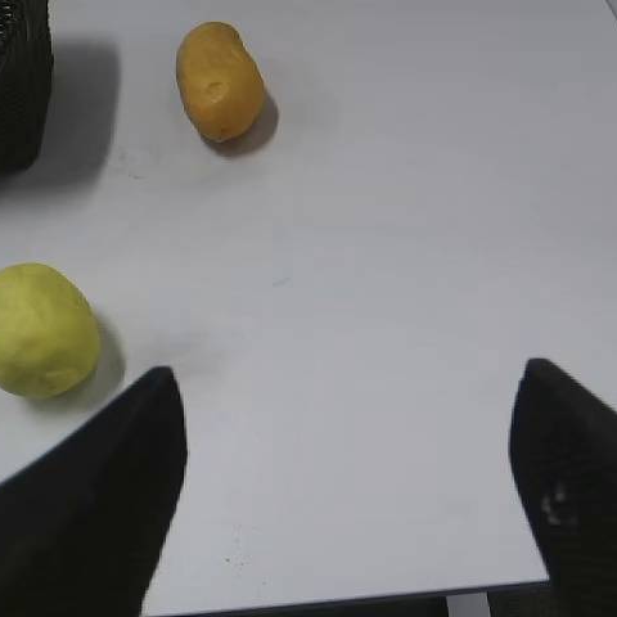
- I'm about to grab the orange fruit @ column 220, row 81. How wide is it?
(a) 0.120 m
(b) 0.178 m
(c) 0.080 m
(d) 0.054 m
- d
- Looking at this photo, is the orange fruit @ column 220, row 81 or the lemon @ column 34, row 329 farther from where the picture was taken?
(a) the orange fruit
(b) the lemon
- a
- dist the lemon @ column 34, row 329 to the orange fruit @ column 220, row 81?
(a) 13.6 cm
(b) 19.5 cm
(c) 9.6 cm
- b
